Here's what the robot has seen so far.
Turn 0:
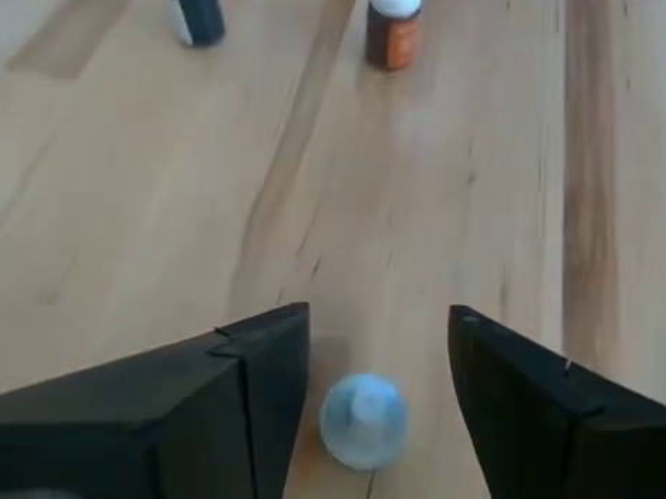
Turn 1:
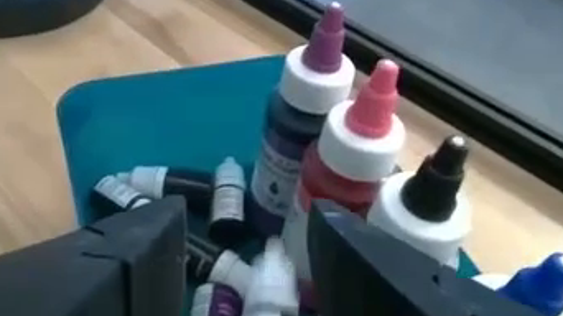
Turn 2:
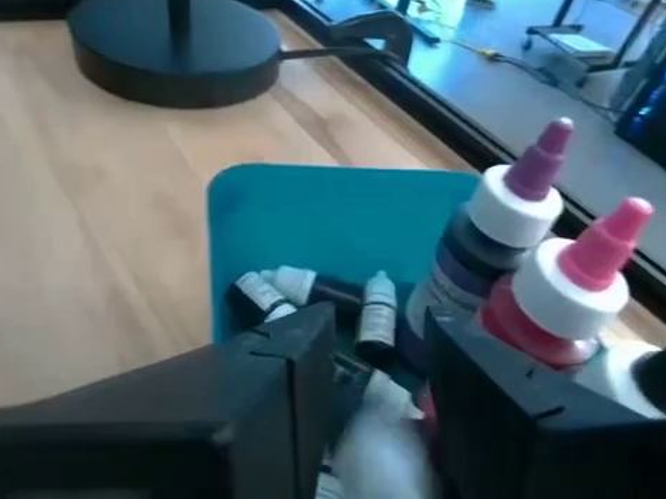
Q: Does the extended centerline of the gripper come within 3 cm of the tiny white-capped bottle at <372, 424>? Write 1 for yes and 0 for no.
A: 0
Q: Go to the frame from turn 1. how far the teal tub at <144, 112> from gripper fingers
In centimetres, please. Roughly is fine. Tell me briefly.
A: roughly 16 cm
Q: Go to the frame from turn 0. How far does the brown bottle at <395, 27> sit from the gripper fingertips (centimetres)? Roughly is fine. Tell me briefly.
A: I estimate 11 cm.
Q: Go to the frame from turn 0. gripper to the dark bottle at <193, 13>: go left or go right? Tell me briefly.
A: The answer is left.
